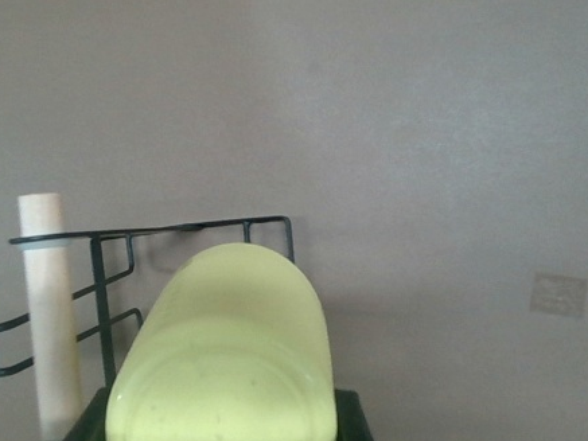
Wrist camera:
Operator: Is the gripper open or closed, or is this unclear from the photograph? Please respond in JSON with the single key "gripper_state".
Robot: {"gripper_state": "unclear"}
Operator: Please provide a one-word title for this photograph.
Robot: Kitchenware
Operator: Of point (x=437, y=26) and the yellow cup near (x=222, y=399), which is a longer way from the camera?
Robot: Point (x=437, y=26)
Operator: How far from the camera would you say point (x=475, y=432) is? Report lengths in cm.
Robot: ~31.8 cm
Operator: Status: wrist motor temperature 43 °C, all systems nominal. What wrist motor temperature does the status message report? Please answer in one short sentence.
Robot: The reported wrist motor temperature is 43 °C.
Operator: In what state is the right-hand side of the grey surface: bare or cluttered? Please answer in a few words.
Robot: Mostly bare
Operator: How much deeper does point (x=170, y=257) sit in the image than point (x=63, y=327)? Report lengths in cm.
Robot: ~17.4 cm
